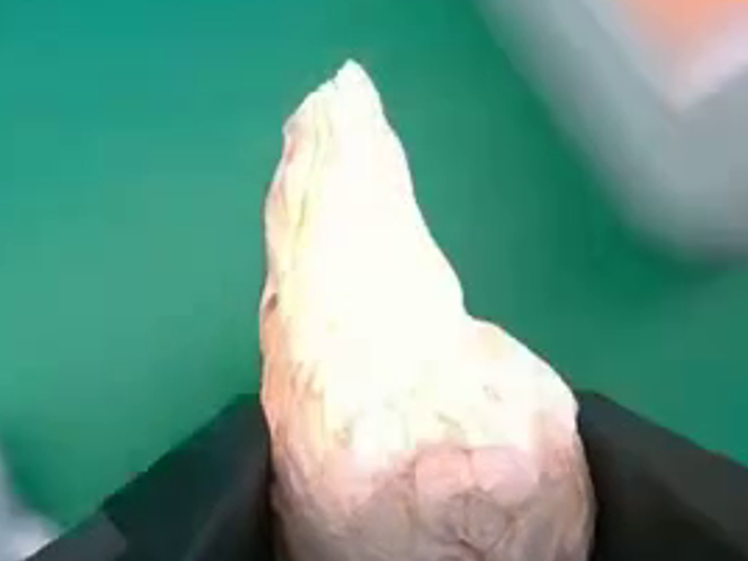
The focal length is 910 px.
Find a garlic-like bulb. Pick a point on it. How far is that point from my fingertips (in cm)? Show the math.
Where the fingertips would meet: at (417, 449), depth ~ 11.0 cm
Garlic-like bulb: at (428, 461), depth ~ 8.7 cm
Ahead = object depth - fingertip depth = 8.7 - 11.0 = -2.3 cm
Right of the fingertips ~ -0.1 cm
Down from the fingertips ~ -0.3 cm
Straight-line distance = sqrt(ahead**2 + right**2 + down**2) = sqrt((-2.3)**2 + (-0.1)**2 + (-0.3)**2) = 2.3 cm
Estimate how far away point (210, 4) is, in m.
0.202
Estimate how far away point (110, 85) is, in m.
0.198
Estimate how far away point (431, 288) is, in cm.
10.3
